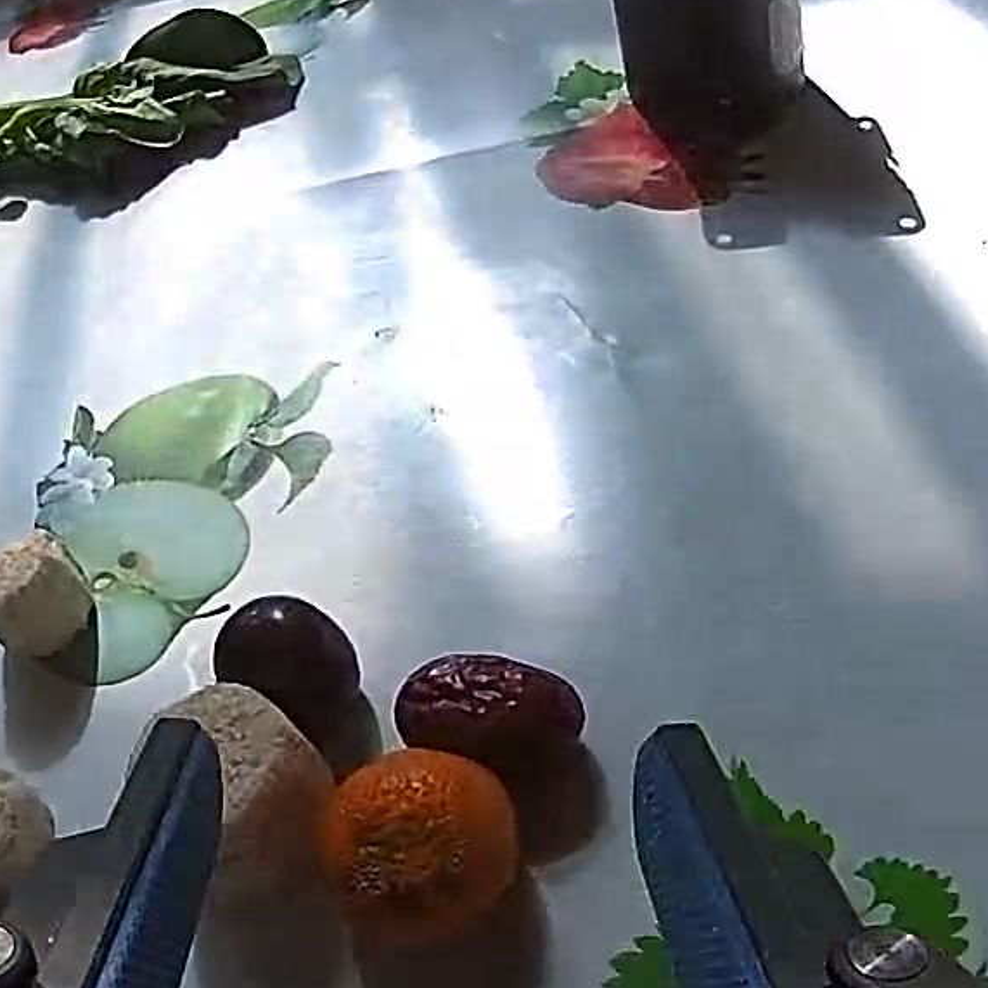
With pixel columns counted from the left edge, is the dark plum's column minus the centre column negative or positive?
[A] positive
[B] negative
[B] negative
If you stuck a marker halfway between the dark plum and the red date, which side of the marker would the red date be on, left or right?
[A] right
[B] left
[A] right
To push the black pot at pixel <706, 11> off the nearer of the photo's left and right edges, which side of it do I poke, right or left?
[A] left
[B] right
[A] left
